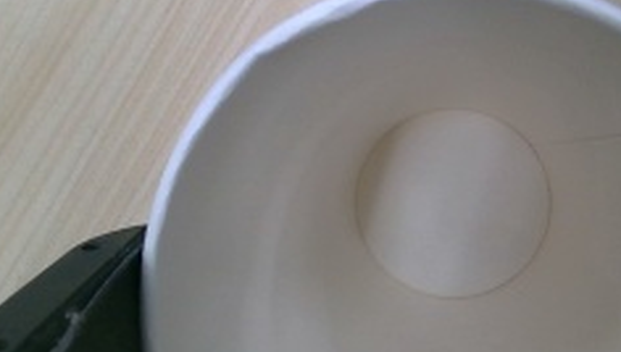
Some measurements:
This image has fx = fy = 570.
does the surface at (22, 114) sit further than 10cm away from the lens
Yes or no?
=> yes
How far off is the surface at (98, 137) from whoever took this picture? Answer in a sentence.
=> The depth is 20.5cm.
closer one? the surface at (167, 319) / the surface at (288, 14)
Answer in a sentence.
=> The nearer one is the surface at (167, 319).
Estimate how far from the lens the surface at (122, 348) is. Tell me briefly.
=> Looks like 7.6cm.
